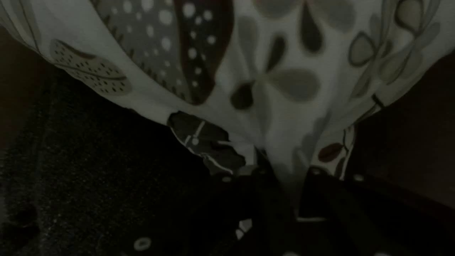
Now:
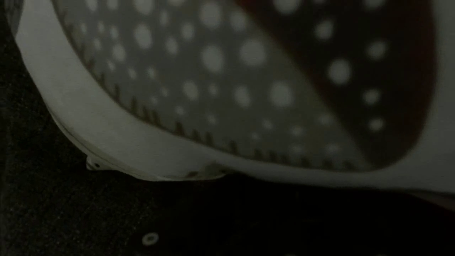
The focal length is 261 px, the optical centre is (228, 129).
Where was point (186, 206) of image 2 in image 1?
on the gripper
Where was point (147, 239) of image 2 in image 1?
on the gripper
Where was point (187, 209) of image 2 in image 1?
on the gripper
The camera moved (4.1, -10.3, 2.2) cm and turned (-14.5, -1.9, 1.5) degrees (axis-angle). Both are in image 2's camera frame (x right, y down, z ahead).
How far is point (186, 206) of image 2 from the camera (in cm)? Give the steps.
Match in image 1: it moves with the camera, so can't triangulate
Depth by eye ≈ 10.1 cm
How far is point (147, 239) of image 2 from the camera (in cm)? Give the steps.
Match in image 1: it moves with the camera, so can't triangulate
Depth by eye ≈ 8.5 cm
